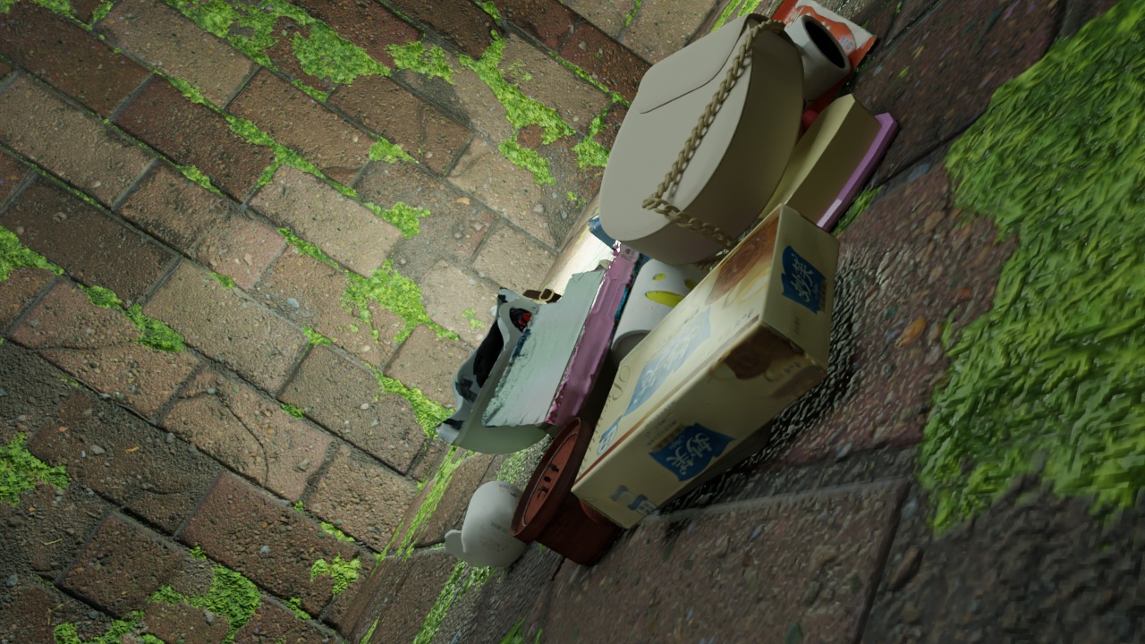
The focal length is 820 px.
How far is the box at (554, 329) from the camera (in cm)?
84.5
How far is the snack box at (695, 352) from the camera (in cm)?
57.7
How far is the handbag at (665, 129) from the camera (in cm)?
73.9
